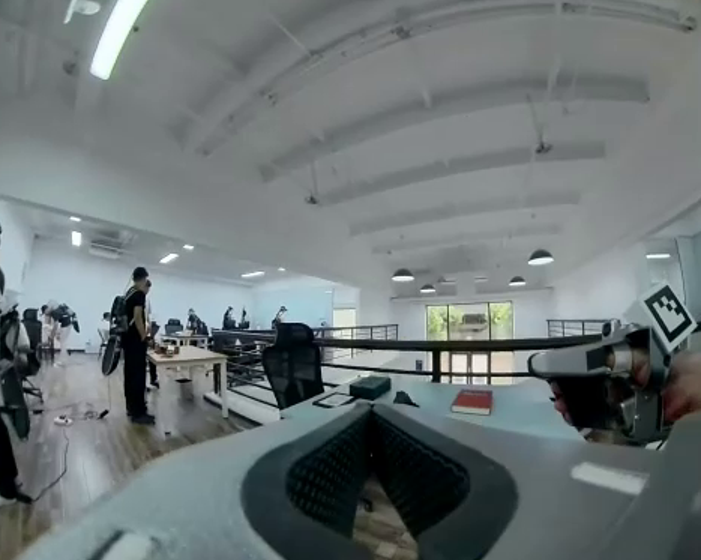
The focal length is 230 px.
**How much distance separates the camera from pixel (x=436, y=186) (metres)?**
4.19 m.

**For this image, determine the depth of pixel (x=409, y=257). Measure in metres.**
7.10 m.

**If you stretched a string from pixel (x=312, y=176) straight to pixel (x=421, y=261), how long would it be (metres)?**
4.47 m.

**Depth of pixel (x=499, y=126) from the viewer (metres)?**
2.55 m.

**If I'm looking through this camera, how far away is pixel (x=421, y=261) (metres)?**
7.00 m.

